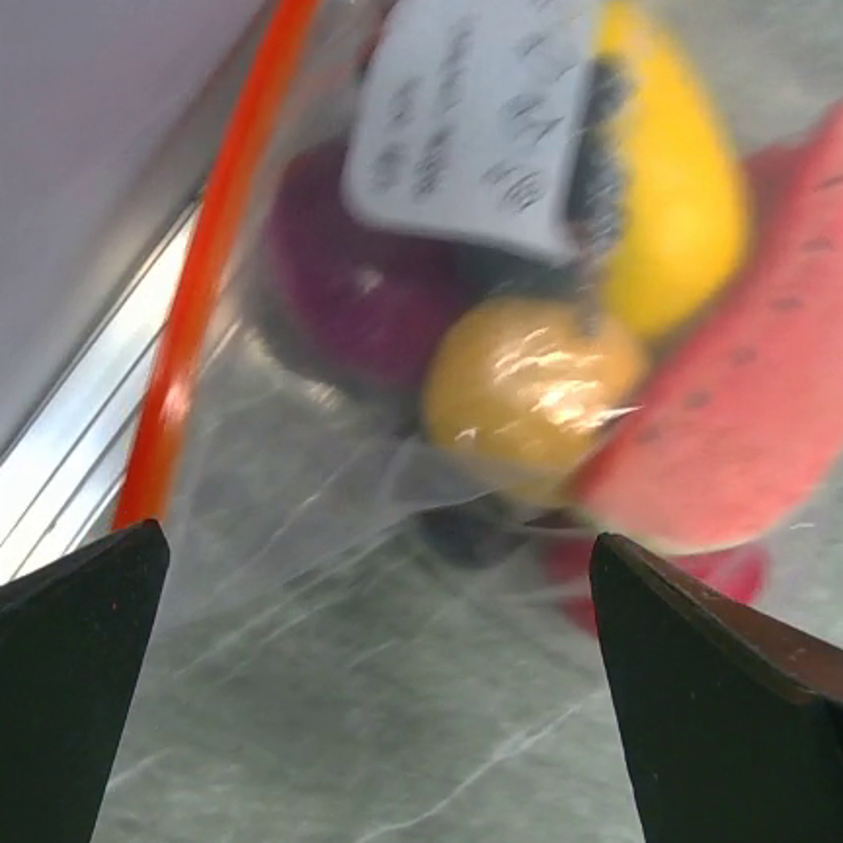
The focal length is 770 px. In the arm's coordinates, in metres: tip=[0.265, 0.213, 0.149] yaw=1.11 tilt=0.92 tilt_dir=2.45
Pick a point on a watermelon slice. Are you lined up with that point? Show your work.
Watermelon slice: pixel (750, 373)
Going straight down, the gripper lands at: (287, 504)
Error right in the image ≈ 0.113 m
Error up in the image ≈ 0.042 m
Image right, in the arm's axes = (cos(yaw), sin(yaw)) = (cos(1.11), sin(1.11)) = (0.445, 0.896)
Image up, in the arm's axes = (-sin(yaw), cos(yaw)) = (-0.896, 0.445)
Move = error right · image right + error up · image up = 0.113 · (0.445, 0.896) + 0.042 · (-0.896, 0.445) = (0.013, 0.120) m
Target = tip + move = (0.265, 0.213) + (0.013, 0.120) = (0.278, 0.333) m
Distance to move = √(0.013² + 0.120²) = 0.121 m
Lined up (within 0.02 m)? 0.121 ≥ 0.02, so no
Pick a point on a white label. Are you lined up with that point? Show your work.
White label: pixel (477, 100)
Going straight down, the gripper lands at: (287, 504)
Error right in the image ≈ 0.031 m
Error up in the image ≈ 0.105 m
Image right, in the arm's axes = (cos(yaw), sin(yaw)) = (cos(1.11), sin(1.11)) = (0.445, 0.896)
Image up, in the arm's axes = (-sin(yaw), cos(yaw)) = (-0.896, 0.445)
Move = error right · image right + error up · image up = 0.031 · (0.445, 0.896) + 0.105 · (-0.896, 0.445) = (-0.080, 0.075) m
Target = tip + move = (0.265, 0.213) + (-0.080, 0.075) = (0.185, 0.288) m
Distance to move = √((-0.080)² + 0.075²) = 0.110 m
Lined up (within 0.02 m)? 0.110 ≥ 0.02, so no
